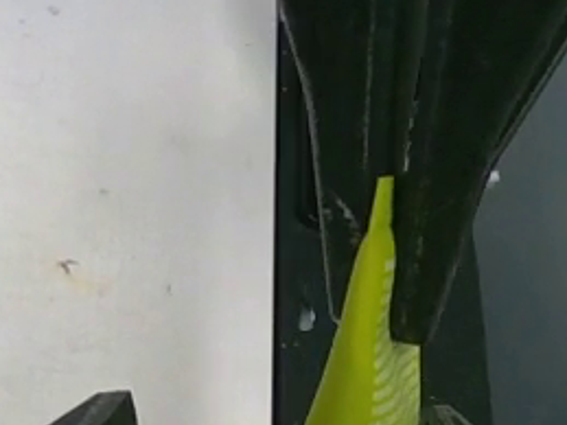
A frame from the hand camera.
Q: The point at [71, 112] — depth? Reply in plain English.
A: In camera coordinates, the point at [71, 112] has a depth of 44.4 centimetres.
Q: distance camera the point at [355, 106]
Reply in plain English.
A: The point at [355, 106] has a depth from the camera of 10.5 centimetres.
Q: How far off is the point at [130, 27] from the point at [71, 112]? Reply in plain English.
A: The point at [130, 27] lies at a distance from the point at [71, 112] of about 7.2 centimetres.
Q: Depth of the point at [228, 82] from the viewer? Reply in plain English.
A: The camera is separated from the point at [228, 82] by 50.5 centimetres.
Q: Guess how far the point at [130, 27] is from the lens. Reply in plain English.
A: The point at [130, 27] sits 49.0 centimetres from the camera.
